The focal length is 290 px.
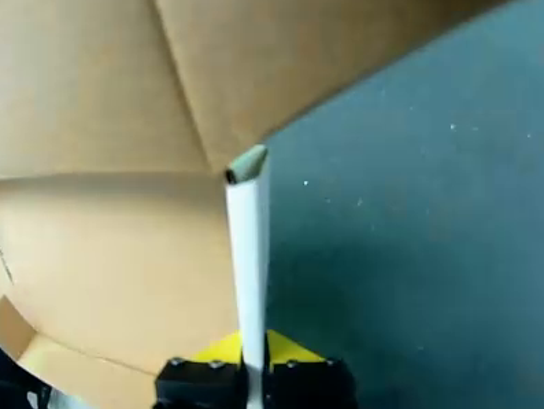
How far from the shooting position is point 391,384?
12.6 centimetres

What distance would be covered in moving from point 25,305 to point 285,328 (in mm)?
197

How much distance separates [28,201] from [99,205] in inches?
2.14

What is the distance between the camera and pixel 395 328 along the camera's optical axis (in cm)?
13.8

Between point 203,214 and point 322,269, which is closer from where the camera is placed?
point 203,214

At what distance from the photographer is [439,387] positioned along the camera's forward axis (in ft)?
0.369

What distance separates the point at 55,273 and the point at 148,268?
72 millimetres

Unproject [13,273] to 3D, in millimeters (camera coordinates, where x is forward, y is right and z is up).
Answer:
(136, -182, -46)

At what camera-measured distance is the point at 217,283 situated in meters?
0.109

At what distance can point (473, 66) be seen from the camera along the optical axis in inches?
6.78

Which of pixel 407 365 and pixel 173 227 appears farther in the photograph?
pixel 407 365

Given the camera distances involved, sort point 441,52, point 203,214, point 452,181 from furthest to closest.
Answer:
point 441,52
point 452,181
point 203,214

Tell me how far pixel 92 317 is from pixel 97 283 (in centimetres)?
3.3

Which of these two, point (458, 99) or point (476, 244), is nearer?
point (476, 244)

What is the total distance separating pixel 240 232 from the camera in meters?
0.063

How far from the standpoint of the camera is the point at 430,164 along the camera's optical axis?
0.542 ft

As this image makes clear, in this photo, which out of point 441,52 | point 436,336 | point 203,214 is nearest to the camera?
point 203,214

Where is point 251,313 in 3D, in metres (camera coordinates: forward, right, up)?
(0.071, -0.005, -0.029)

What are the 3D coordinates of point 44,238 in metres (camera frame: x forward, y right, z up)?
(0.117, -0.120, -0.016)

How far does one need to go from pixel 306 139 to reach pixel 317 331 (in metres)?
0.139

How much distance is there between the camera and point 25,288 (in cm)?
13.9

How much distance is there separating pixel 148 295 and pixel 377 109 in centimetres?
19.6

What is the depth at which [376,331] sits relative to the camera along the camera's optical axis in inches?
5.61
